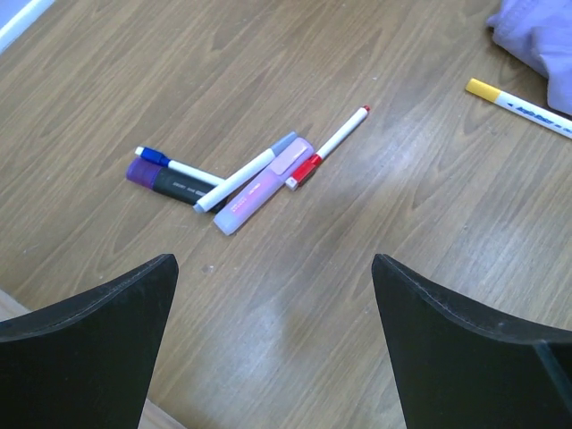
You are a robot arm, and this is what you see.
Width across the purple marker at column 271, row 179, please. Tell me briefly.
=> 0.9 in, roughly.
So how far is the yellow marker at column 525, row 109 from the purple marker at column 271, row 179? Tell me briefly.
=> Estimated: 9.7 in.
From the image, estimate how long the purple marker at column 271, row 179 really is. Tell me briefly.
=> Maybe 4.6 in.
Along the viewing direction, how far away is the yellow marker at column 525, row 109? Tell me briefly.
=> It's 12.8 in away.
